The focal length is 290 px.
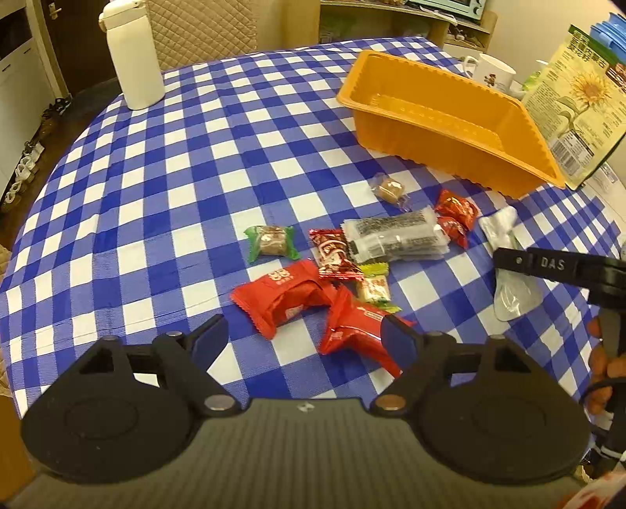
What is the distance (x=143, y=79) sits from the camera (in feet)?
1.108

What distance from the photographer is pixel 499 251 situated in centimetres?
22.2

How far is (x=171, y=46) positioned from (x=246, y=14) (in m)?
0.315

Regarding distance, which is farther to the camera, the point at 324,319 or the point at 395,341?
the point at 324,319

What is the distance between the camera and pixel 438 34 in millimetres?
908

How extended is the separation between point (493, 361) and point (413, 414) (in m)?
0.035

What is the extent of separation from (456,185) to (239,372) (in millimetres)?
288

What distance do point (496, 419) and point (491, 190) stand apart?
1.071 ft

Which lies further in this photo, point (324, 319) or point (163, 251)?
point (163, 251)

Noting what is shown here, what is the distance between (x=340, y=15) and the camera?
3.481ft

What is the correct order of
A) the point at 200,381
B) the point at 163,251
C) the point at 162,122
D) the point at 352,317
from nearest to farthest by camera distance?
the point at 200,381 < the point at 352,317 < the point at 163,251 < the point at 162,122

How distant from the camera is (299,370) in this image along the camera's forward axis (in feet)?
0.620

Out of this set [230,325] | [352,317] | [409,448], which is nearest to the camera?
[409,448]

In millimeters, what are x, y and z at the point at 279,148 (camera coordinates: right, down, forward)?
(-29, -111, 312)

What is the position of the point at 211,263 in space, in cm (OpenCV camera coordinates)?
(-7.7, 1.3, 23.0)

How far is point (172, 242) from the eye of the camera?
23.7cm

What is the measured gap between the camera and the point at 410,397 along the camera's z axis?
0.060 meters

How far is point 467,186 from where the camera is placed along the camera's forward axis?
0.294m

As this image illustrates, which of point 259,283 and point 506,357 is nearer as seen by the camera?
point 506,357

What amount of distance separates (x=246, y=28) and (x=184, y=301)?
1.140m

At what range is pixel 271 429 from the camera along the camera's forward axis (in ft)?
0.169

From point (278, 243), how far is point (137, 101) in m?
0.351

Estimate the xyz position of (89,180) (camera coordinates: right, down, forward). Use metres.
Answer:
(-0.268, -0.083, 0.282)
